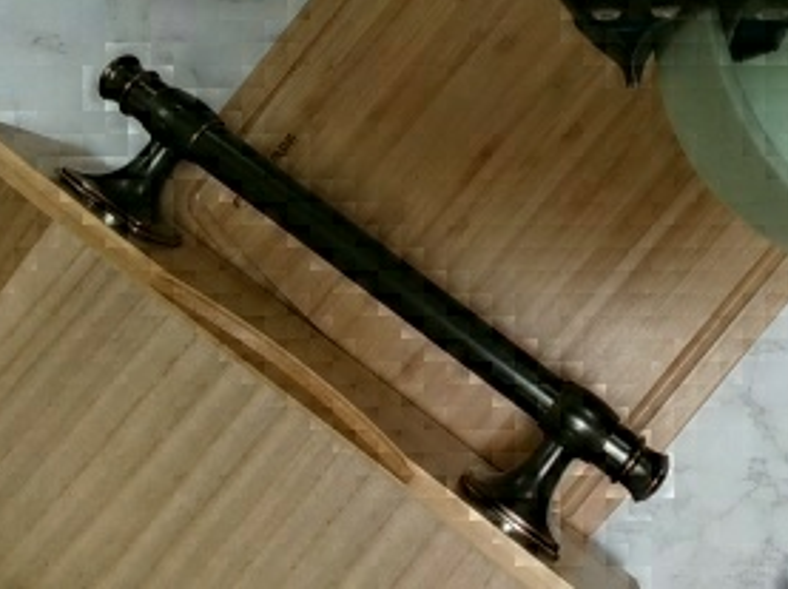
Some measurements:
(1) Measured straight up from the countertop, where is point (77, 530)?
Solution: 3.8 centimetres
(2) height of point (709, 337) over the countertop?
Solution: 2.6 centimetres
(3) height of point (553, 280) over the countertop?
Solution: 2.7 centimetres
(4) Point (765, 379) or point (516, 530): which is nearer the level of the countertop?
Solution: point (765, 379)
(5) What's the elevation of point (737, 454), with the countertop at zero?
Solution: 0.0 centimetres
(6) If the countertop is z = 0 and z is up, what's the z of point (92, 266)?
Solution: 3.8 centimetres
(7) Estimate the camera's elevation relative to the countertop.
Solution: 48.7 centimetres
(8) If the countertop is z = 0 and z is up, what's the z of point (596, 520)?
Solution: 2.1 centimetres
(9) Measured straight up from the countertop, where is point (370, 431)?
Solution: 11.4 centimetres
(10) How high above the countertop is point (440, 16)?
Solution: 2.4 centimetres
